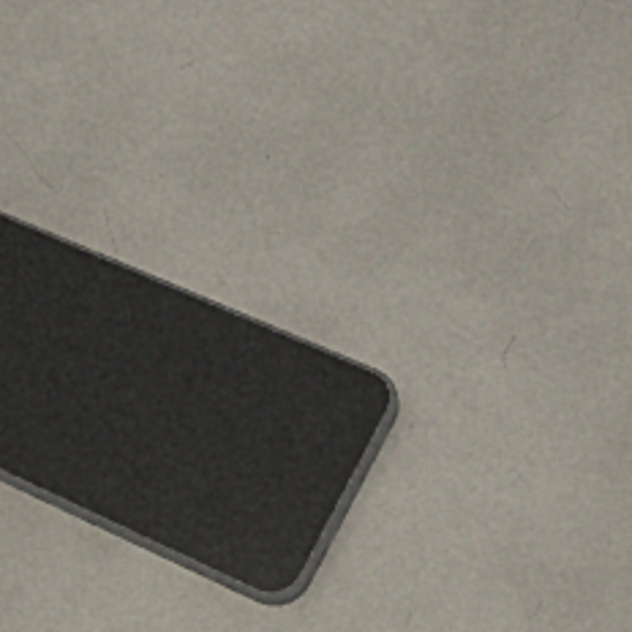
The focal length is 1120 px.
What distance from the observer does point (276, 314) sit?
1.042 ft

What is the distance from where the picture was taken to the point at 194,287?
0.325 m

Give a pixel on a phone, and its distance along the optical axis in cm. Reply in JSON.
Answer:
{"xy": [123, 401], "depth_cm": 30.1}

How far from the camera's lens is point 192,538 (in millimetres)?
281

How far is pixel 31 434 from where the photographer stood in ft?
0.984
